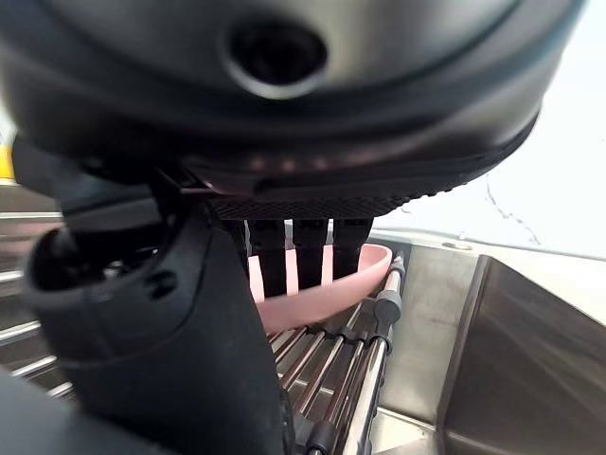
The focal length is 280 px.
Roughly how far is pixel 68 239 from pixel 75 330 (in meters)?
0.017

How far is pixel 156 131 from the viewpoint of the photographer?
4.6cm

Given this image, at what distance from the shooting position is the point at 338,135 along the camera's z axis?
0.160ft

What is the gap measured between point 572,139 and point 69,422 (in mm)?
517

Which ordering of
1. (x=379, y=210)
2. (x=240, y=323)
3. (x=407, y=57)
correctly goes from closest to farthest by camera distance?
(x=407, y=57) < (x=240, y=323) < (x=379, y=210)

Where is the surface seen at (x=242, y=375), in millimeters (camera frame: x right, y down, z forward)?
(-12, 29, 61)

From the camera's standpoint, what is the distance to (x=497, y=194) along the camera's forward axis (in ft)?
1.321

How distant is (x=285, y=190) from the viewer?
0.201 ft

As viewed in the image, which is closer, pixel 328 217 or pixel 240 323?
pixel 240 323

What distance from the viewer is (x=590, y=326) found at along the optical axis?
15.9 cm

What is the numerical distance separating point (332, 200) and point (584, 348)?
18.7 cm

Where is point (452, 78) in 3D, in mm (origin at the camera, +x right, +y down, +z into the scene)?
(23, -25, 44)

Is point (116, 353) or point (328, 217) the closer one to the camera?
point (116, 353)

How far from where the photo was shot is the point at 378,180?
6.0 cm

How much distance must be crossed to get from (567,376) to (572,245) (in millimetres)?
298

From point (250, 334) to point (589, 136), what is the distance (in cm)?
49.2

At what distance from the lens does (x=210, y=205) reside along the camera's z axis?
0.067 meters

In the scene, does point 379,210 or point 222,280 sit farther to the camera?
point 379,210

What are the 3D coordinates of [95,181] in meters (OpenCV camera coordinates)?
(-0.036, -0.010, 0.050)

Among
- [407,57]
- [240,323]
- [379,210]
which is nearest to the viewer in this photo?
[407,57]

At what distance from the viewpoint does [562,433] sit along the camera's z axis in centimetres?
17.0

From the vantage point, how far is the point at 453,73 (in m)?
0.044
